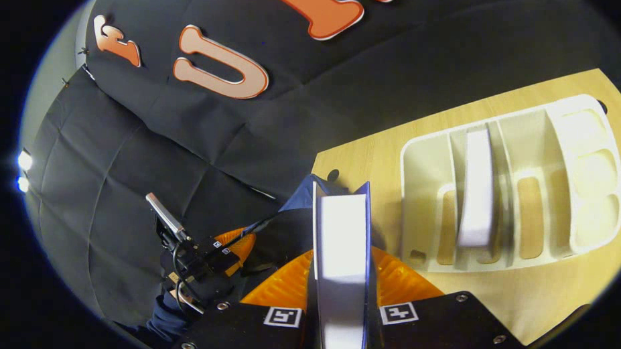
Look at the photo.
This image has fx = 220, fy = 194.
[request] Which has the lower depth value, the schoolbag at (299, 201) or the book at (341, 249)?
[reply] the book
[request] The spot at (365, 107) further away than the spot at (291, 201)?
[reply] no
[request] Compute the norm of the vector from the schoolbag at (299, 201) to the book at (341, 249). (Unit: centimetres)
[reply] They're about 51.1 centimetres apart.
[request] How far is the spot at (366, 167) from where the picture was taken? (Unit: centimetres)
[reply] That's 62.8 centimetres.
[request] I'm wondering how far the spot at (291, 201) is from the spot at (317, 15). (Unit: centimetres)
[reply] ~56.5 centimetres
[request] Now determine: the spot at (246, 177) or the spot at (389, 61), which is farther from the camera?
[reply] The spot at (246, 177) is deeper.
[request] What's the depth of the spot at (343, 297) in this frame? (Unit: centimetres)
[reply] 10.7 centimetres or so.
